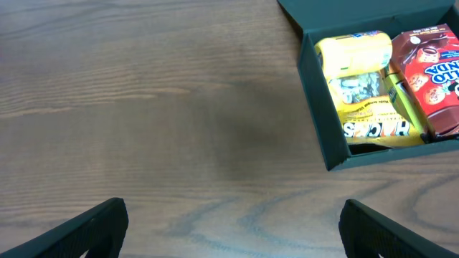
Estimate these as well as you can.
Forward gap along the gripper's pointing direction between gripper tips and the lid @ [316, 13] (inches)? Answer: The lid @ [316, 13] is 12.6 in ahead.
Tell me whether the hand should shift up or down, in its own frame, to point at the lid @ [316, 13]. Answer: Shift up.
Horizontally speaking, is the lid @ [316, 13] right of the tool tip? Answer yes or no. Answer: yes
